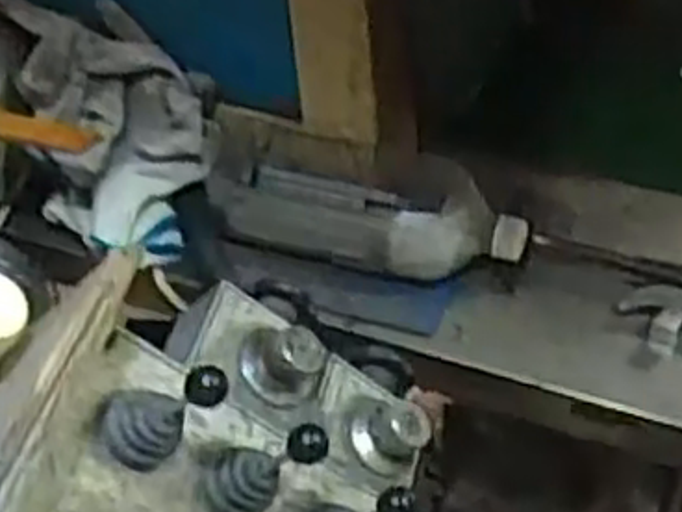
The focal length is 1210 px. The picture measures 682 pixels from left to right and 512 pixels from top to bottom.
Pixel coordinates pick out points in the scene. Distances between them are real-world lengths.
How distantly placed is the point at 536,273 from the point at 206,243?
25.1 cm

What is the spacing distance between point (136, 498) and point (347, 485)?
14.1 cm

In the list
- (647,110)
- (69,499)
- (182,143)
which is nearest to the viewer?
(69,499)

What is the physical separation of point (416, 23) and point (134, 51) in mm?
317

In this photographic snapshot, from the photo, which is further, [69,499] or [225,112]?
[225,112]

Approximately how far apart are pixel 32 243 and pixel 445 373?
0.353m

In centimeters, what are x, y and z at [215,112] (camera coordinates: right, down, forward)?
(-9.6, -11.1, 96.1)

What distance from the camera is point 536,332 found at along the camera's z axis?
864mm

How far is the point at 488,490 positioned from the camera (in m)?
1.097

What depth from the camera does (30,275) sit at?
975 mm

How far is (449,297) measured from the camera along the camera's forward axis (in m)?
0.873

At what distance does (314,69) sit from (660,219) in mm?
287

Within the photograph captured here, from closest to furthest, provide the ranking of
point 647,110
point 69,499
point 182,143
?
point 69,499 → point 182,143 → point 647,110

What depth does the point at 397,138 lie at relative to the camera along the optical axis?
102.7 centimetres

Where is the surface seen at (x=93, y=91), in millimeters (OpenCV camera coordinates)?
(-182, -121, 925)

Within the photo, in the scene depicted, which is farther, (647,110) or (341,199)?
(647,110)

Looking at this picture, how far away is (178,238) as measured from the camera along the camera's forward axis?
923mm

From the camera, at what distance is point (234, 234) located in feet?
3.045

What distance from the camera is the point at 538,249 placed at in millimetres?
885

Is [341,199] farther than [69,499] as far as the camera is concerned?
Yes

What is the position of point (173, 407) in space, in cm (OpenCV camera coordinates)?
(-8.4, 7.6, 61.2)

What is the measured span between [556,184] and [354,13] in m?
0.207

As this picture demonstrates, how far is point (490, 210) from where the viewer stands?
0.867 m
